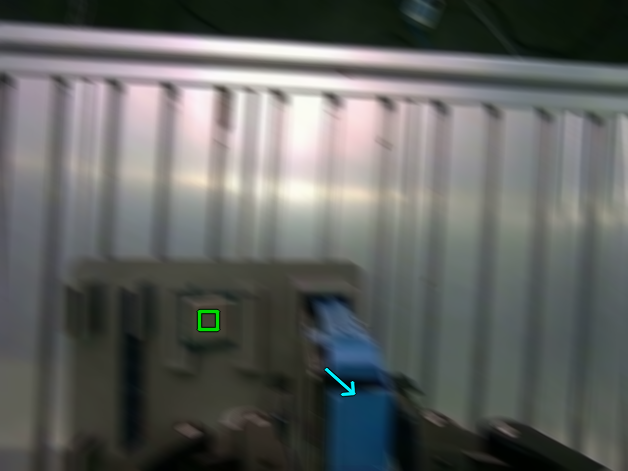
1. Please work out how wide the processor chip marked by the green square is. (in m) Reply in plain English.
About 0.032 meters, judging by the image.
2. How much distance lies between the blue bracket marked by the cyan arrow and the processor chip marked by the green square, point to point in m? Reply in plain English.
Roughly 0.166 meters.
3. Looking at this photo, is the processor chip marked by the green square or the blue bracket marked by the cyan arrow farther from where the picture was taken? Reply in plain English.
The processor chip.
